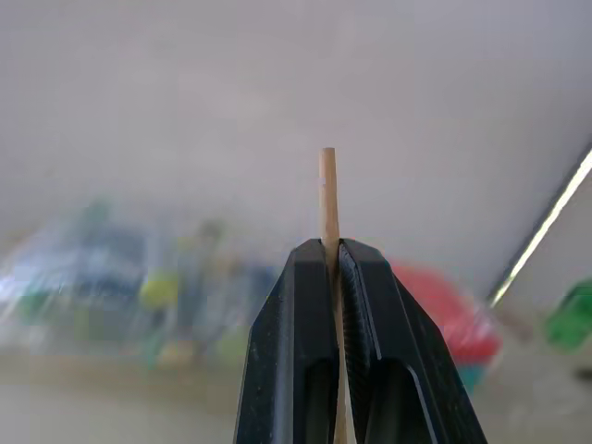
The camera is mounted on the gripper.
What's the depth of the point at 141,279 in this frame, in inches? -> approximately 13.3 in
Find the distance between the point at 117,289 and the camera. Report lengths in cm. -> approximately 33.4 cm
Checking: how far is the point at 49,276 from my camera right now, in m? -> approximately 0.330 m
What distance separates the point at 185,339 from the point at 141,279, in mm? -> approximately 70 mm
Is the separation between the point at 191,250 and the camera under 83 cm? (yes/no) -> yes
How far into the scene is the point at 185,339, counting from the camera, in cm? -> approximately 34.5 cm
